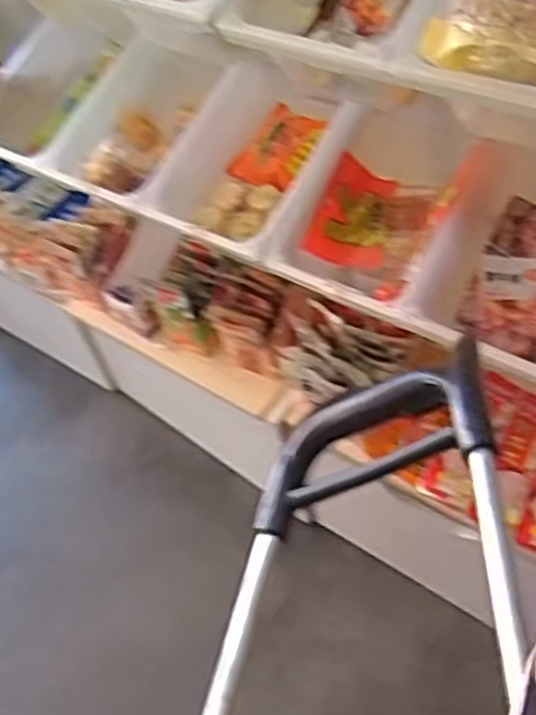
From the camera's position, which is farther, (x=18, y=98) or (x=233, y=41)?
(x=18, y=98)

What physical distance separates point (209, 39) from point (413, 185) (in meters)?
0.37

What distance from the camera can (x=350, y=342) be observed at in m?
1.04

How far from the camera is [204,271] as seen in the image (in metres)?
1.17

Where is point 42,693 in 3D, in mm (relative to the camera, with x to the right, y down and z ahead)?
(-323, 482, 1333)

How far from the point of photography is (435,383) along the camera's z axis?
592 millimetres

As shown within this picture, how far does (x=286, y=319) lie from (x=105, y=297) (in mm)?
339

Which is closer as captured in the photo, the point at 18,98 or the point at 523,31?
the point at 523,31

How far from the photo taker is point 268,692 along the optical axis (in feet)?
4.04

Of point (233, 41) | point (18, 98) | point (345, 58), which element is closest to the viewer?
point (345, 58)

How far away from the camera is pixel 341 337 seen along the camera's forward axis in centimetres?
104.9

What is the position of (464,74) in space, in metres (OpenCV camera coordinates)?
(0.154, -0.222, 0.578)

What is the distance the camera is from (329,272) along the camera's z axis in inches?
39.92

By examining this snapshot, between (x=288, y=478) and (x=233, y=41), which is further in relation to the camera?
(x=233, y=41)

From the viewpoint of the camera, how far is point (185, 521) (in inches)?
57.07

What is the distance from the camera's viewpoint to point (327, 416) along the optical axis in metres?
0.65

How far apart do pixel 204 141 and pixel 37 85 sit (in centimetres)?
38.8

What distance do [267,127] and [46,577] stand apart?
825 mm

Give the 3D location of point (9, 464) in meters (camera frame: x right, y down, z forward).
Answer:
(-0.454, 0.177, 1.549)

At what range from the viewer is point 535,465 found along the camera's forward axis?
1006 mm

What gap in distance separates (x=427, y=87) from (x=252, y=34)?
7.46 inches

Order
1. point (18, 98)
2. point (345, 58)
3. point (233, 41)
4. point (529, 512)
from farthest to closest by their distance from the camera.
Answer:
point (18, 98), point (529, 512), point (233, 41), point (345, 58)

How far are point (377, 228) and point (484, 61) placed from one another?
16.45 inches
